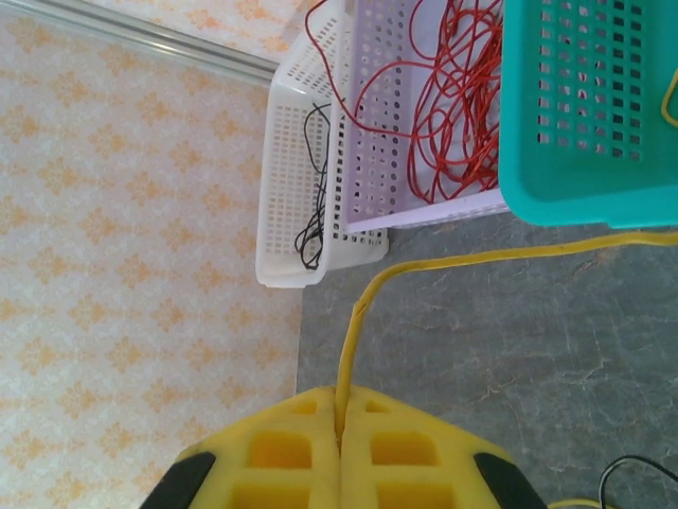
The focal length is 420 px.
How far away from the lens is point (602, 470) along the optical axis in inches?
10.70

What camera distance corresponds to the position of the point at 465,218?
405 mm

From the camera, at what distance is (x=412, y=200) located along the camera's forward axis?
477 mm

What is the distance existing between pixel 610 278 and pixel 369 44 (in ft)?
1.182

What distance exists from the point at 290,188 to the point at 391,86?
0.256 m

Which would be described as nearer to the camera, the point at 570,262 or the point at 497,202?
the point at 497,202

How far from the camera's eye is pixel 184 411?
0.739 m

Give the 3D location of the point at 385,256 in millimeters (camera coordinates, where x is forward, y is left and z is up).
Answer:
(525, -53, -6)

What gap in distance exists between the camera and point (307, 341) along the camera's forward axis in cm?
71.3

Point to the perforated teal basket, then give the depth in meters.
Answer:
(593, 159), 0.243 meters

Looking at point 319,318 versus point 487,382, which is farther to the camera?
point 319,318

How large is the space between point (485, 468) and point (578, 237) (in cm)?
29.0

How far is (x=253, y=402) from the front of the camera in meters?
0.797

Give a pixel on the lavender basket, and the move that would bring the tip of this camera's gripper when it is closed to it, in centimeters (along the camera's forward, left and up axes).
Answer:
(371, 159), offset (38.1, -3.2, 14.0)

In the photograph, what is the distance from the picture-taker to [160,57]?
2.375ft

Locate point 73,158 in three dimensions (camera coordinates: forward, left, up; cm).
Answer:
(66.3, 43.6, 14.9)

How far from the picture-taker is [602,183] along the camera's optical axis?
0.236 metres

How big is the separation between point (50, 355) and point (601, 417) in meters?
0.738

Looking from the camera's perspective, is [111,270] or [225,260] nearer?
[111,270]
